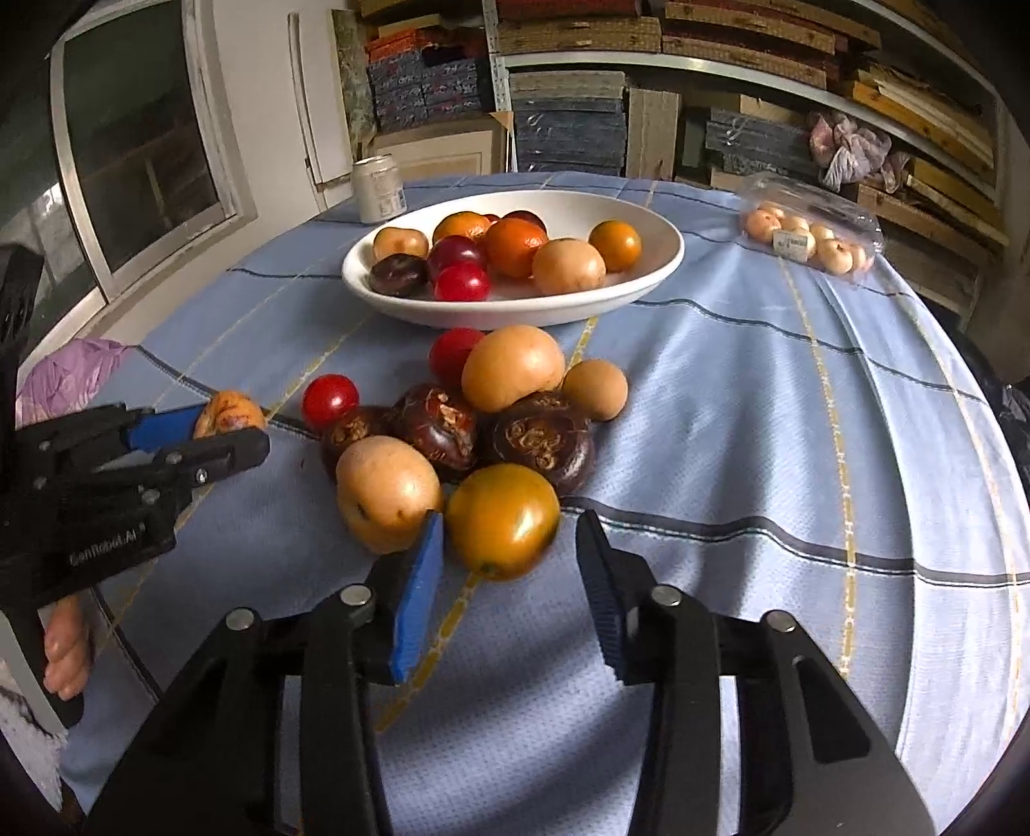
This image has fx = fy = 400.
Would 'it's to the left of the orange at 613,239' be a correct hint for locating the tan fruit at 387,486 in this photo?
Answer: Yes.
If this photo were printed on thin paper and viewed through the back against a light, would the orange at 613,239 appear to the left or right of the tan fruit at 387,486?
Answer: Left.
